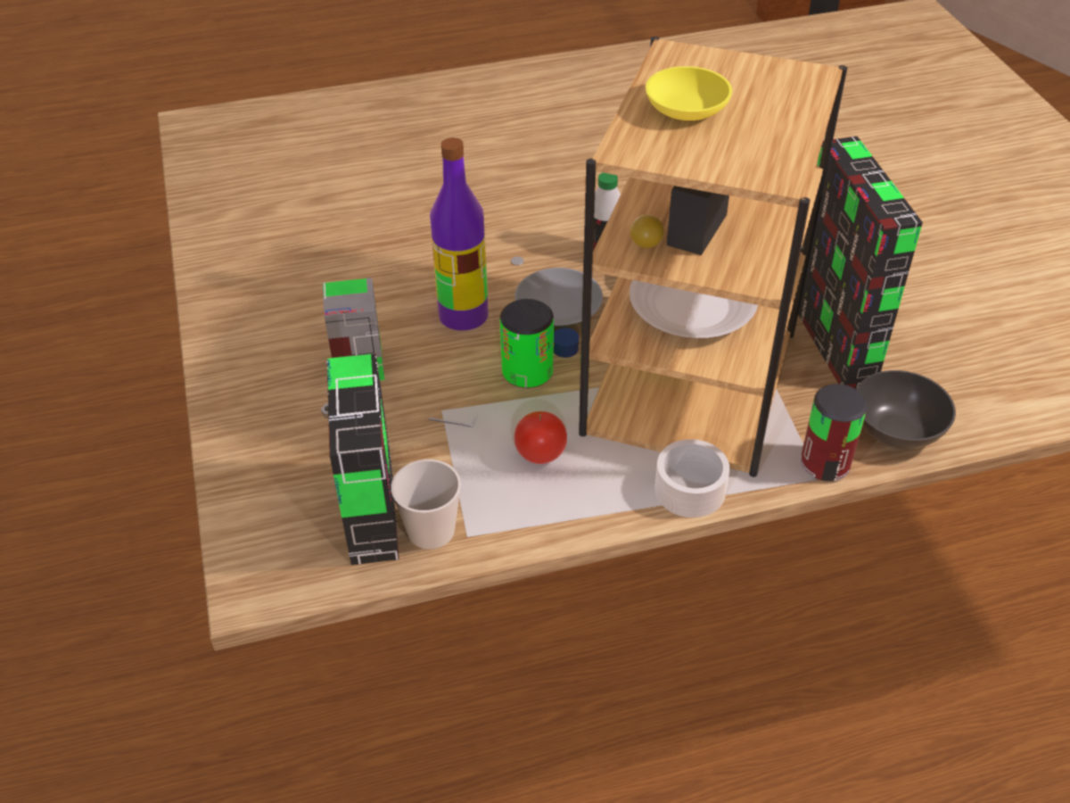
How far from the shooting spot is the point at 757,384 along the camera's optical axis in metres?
1.45

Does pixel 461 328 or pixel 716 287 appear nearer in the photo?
pixel 716 287

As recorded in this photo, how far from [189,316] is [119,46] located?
286.3 centimetres

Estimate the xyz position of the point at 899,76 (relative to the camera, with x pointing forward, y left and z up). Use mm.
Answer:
(2260, -699, 624)

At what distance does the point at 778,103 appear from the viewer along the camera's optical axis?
137.5cm

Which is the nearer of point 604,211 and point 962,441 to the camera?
point 962,441

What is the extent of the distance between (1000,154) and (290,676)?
168.8cm

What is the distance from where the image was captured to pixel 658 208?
1473 millimetres

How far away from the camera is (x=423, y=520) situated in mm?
1418

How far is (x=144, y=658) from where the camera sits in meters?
2.44

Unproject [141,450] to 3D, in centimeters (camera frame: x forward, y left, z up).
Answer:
(285.3, 95.4, -11.8)

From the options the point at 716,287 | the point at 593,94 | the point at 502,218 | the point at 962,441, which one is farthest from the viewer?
the point at 593,94

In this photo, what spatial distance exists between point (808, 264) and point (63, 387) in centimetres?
206.7

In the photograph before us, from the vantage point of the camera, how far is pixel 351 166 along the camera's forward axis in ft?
6.77

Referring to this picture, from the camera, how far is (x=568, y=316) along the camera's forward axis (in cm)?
177.4

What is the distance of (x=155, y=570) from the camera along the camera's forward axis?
260.0cm

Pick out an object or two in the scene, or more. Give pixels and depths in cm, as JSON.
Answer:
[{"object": "can", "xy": [527, 343], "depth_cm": 160.6}]

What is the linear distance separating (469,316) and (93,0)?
3.46 meters
